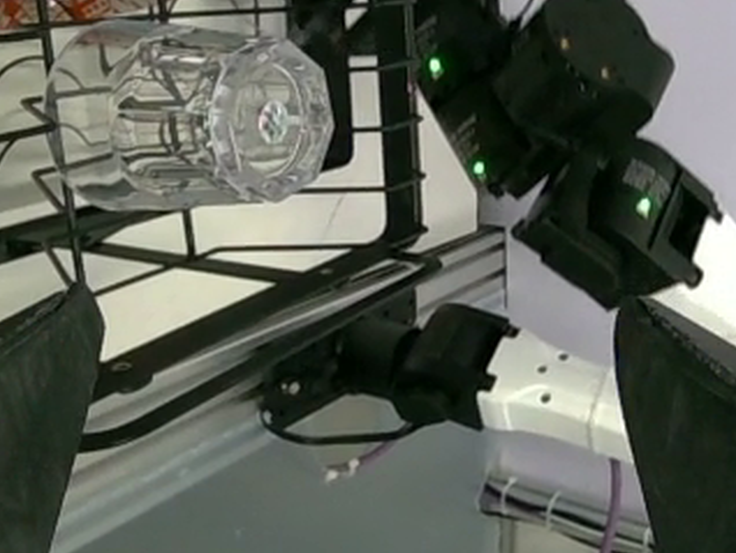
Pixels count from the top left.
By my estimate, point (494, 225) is 98.1 cm from the camera.
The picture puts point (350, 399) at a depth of 78.1 cm.
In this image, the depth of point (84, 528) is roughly 57.3 cm.
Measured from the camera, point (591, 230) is 43.6 cm away.
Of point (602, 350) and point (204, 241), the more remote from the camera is point (602, 350).
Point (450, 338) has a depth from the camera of 68.2 cm.
